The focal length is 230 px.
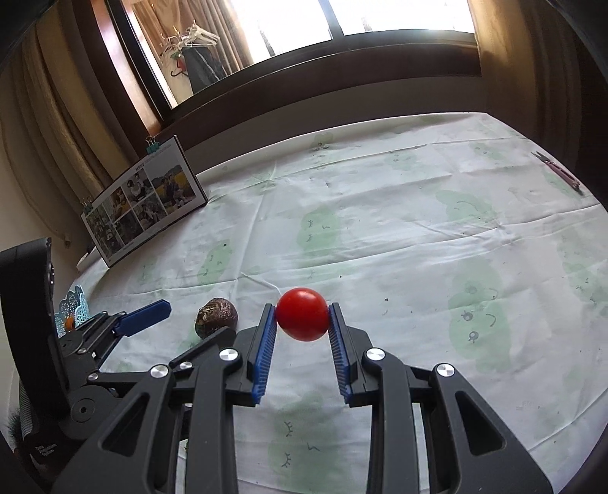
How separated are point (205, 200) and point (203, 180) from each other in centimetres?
9.0

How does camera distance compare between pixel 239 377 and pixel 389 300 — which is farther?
pixel 389 300

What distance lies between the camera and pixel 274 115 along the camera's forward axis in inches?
23.96

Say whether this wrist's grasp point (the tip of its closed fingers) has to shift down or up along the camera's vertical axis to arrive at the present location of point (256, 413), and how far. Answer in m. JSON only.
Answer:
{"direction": "down", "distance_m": 0.071}

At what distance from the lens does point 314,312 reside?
110mm

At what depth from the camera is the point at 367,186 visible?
0.254 meters

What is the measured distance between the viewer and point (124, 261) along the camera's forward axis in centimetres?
37.6

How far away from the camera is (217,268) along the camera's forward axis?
245mm

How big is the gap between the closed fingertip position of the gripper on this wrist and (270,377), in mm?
56

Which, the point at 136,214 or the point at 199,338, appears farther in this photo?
the point at 136,214

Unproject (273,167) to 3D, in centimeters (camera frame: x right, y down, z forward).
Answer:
(-5.0, -14.4, 38.3)

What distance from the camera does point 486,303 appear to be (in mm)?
120

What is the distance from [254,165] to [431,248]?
1.154 ft

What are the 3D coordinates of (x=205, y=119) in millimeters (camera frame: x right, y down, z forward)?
(-315, -426, 629)

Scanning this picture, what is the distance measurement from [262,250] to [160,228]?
0.276 metres

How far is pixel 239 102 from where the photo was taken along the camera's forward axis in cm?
59.1

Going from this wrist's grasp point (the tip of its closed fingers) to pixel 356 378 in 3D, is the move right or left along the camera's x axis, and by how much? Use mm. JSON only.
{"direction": "right", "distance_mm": 18}

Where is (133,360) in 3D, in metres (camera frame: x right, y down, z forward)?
(-0.186, 0.121, 0.186)

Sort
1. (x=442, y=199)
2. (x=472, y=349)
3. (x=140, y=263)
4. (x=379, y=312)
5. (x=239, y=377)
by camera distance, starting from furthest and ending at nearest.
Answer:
(x=140, y=263)
(x=442, y=199)
(x=379, y=312)
(x=472, y=349)
(x=239, y=377)

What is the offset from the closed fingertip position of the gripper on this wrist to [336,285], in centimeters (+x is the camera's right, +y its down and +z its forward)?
(2.5, -1.0, 4.9)

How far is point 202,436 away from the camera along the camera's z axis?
0.133ft

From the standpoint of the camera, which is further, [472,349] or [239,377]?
[472,349]

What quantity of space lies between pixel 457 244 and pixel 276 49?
235.4 cm

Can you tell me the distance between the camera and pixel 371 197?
9.42 inches

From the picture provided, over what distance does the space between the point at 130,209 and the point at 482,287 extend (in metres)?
0.526

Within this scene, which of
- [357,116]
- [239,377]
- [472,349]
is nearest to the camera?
[239,377]

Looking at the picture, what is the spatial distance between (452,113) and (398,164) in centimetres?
24.4
